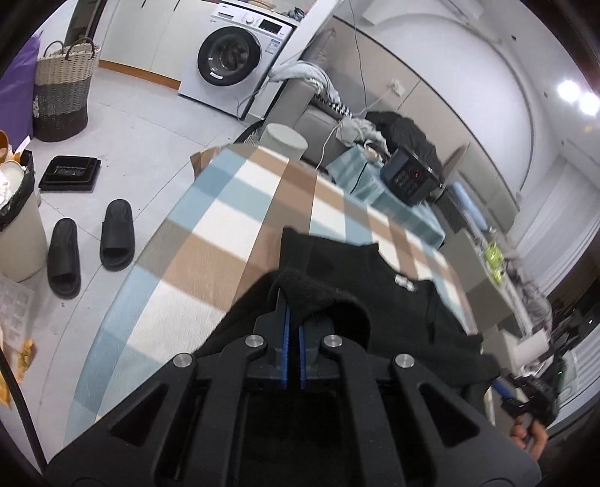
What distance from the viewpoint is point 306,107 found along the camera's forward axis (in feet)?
5.012

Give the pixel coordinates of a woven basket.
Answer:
[64, 94]

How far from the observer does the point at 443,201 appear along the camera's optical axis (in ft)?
8.479

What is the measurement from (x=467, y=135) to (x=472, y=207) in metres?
0.969

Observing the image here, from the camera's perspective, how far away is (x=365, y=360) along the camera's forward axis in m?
0.065

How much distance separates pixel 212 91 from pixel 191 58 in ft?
1.328

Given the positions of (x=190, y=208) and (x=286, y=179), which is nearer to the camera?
(x=190, y=208)

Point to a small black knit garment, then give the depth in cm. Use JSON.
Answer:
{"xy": [360, 277], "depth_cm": 34.0}

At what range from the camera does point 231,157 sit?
397 millimetres

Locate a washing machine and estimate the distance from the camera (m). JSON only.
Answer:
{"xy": [233, 60], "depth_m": 1.442}

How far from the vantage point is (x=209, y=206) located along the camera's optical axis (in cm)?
29.3

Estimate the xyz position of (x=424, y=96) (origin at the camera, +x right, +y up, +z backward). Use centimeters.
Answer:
(152.3, 163.8, -202.4)

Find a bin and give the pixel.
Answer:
(15, 225)

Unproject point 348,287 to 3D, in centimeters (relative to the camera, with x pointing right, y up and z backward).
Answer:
(7.7, -7.0, -31.4)

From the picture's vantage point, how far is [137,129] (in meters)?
1.111

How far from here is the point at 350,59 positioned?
184.5 cm

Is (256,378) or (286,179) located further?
(286,179)

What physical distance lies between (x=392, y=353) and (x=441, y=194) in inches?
122.08

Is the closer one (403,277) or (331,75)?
(403,277)

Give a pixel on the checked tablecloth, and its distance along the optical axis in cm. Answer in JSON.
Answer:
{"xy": [210, 240], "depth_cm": 26.1}

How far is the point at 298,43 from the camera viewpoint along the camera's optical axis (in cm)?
134.7

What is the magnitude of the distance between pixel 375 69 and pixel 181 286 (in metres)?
2.705
